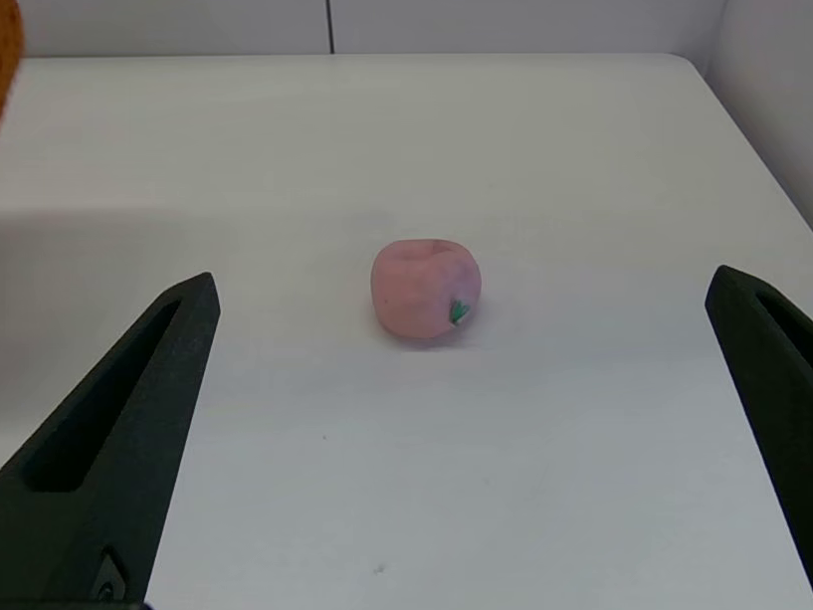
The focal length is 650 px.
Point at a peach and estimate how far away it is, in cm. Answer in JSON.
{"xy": [426, 288], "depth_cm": 36.0}
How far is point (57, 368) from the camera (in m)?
0.383
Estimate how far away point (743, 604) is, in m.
0.276
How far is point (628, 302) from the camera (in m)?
0.409
